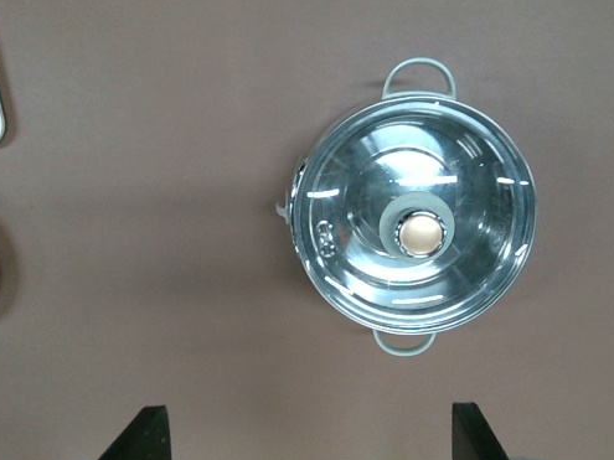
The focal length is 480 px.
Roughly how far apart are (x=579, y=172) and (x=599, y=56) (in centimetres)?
13.7

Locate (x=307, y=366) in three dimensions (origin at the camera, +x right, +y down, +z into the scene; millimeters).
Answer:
(1, 187, 657)

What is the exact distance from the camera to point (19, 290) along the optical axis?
0.671 meters

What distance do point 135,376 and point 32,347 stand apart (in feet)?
0.483

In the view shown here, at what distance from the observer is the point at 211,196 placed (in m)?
0.618

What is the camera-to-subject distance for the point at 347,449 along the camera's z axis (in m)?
0.678

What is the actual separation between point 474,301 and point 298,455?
372 mm

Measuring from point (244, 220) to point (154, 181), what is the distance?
123 millimetres

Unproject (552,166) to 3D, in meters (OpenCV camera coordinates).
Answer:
(0.302, -0.078, 0.568)

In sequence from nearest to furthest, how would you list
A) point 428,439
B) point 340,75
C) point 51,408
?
point 340,75, point 428,439, point 51,408

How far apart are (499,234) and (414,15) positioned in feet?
0.891

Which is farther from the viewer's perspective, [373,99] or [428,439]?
[428,439]

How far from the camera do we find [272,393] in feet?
2.198

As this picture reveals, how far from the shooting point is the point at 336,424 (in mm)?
672

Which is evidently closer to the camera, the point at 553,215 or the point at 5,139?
the point at 553,215

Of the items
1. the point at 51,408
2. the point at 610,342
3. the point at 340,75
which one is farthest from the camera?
the point at 51,408

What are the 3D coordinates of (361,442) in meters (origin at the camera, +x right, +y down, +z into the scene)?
(0.078, 0.303, 0.674)

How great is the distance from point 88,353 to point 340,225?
0.408 meters

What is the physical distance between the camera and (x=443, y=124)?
1.540ft

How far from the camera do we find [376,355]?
0.644 metres

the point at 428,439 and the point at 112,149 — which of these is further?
the point at 428,439

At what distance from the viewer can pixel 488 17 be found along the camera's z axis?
0.540 meters

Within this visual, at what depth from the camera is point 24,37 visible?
59.5 cm
